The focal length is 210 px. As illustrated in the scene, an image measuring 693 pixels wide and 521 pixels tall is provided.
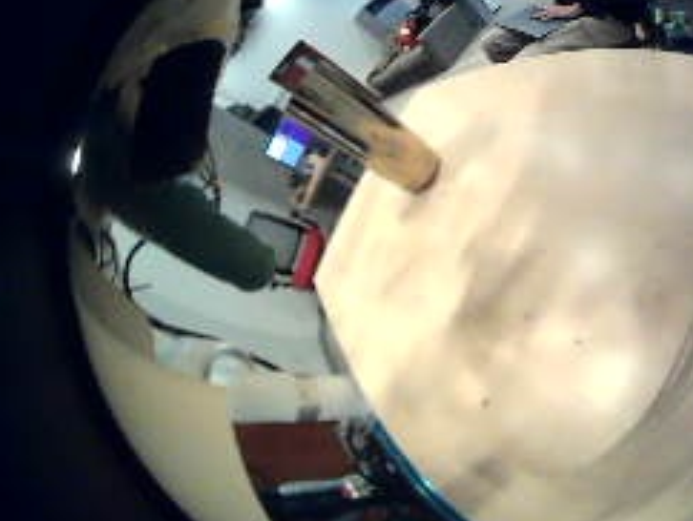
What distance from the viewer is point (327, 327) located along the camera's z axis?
7.487 ft

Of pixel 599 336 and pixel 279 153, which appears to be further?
pixel 279 153

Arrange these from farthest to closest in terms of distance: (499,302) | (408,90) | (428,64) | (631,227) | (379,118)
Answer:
(408,90) > (428,64) > (379,118) > (499,302) > (631,227)

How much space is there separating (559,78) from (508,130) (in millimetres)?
144

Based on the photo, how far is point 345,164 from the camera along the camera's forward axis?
147.7 centimetres

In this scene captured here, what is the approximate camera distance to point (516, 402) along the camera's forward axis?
15.3 cm

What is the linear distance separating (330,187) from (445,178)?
2293 mm

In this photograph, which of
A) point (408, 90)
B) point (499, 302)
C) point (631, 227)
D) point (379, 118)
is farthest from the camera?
point (408, 90)

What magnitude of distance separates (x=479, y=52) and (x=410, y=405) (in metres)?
2.756

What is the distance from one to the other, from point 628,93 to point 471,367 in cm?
43.3

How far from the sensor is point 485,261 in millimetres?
227

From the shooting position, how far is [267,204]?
8.190 ft

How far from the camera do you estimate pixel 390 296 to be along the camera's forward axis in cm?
38.4

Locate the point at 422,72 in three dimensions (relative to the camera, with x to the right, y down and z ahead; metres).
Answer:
(0.697, -2.403, 2.053)

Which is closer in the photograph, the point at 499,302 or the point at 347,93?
the point at 499,302

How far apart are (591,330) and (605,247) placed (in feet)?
0.278

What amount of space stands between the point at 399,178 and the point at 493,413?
384 millimetres

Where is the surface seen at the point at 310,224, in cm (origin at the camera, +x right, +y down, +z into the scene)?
(-32.9, -30.9, 203.7)

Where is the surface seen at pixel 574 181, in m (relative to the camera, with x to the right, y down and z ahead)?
(0.239, -0.086, 0.131)

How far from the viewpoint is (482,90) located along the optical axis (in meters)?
0.308

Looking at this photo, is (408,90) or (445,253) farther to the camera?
(408,90)

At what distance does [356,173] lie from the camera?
151.1 cm

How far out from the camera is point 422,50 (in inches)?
65.73
